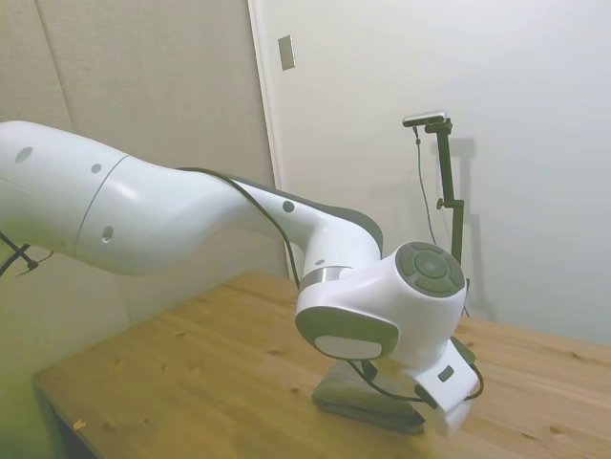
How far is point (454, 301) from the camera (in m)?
0.353
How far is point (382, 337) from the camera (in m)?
0.370
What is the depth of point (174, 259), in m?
0.352
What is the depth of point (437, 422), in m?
0.474
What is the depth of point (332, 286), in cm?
38.7
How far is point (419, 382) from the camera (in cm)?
42.9
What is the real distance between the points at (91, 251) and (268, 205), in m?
0.184
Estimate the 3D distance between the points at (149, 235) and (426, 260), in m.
0.255
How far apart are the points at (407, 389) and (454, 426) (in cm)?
7.5
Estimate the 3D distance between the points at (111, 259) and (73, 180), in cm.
7.1
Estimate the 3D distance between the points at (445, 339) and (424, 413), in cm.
16.5
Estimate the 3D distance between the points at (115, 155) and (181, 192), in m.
0.067
